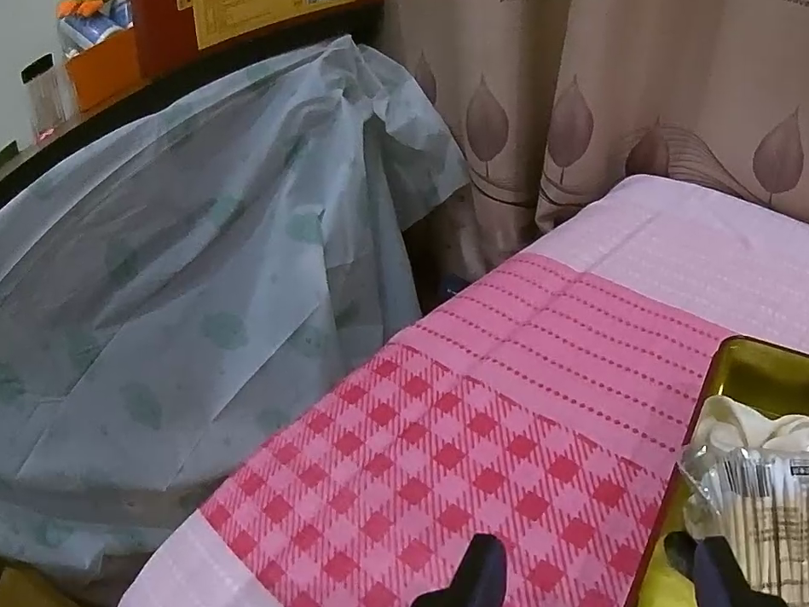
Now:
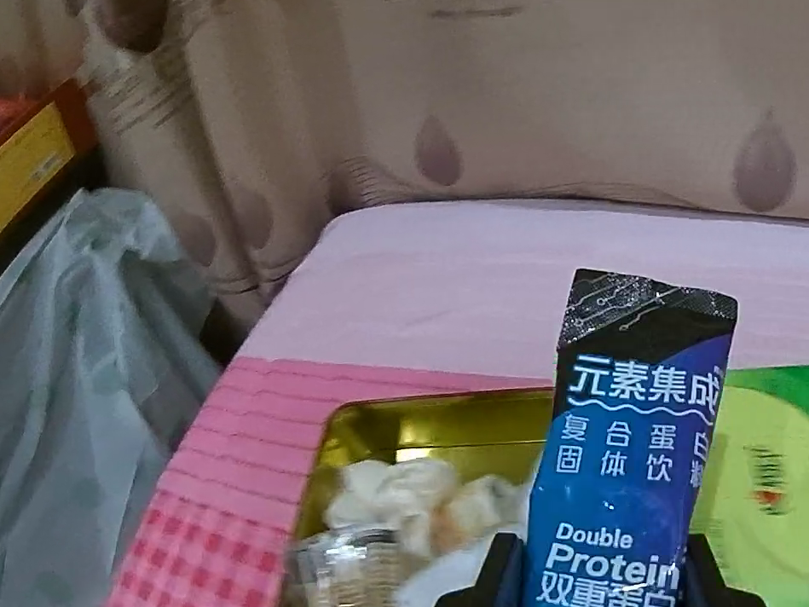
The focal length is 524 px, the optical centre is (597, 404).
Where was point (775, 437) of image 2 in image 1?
out of view
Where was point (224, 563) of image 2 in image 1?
[493, 451]
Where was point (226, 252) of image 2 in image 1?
[509, 157]
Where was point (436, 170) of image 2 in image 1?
[767, 173]
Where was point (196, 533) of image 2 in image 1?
[454, 405]
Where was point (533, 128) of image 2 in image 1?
out of view
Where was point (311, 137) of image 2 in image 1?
[649, 89]
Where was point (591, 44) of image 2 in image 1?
out of view
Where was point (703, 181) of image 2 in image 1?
out of view
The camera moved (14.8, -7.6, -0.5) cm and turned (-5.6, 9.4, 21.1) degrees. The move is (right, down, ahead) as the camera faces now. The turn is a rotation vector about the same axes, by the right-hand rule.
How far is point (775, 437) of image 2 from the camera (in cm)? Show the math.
In image 1: out of view, so can't triangulate
Depth ≈ 21.6 cm
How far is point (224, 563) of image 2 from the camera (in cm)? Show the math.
In image 1: (493, 451)
Lens distortion: too large to triangulate
Depth ≈ 25.7 cm
